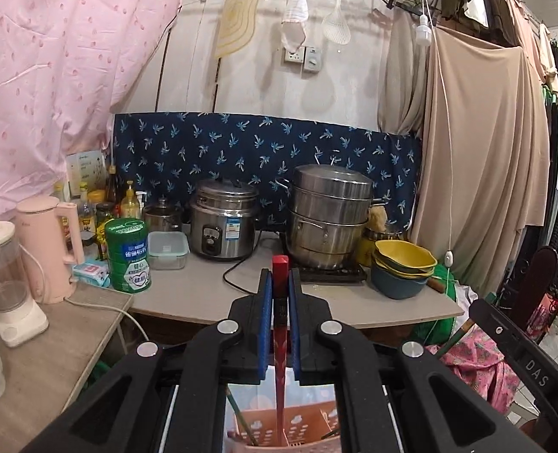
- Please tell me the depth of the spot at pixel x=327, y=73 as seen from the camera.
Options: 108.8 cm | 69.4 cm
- 108.8 cm
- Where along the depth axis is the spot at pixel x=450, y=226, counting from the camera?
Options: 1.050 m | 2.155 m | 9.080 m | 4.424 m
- 1.050 m
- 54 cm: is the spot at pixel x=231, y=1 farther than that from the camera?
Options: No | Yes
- Yes
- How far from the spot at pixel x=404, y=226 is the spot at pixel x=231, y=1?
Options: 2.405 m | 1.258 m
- 1.258 m
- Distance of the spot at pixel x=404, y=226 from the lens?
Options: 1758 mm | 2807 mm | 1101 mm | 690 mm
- 1101 mm
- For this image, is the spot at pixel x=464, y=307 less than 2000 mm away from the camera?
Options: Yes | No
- Yes
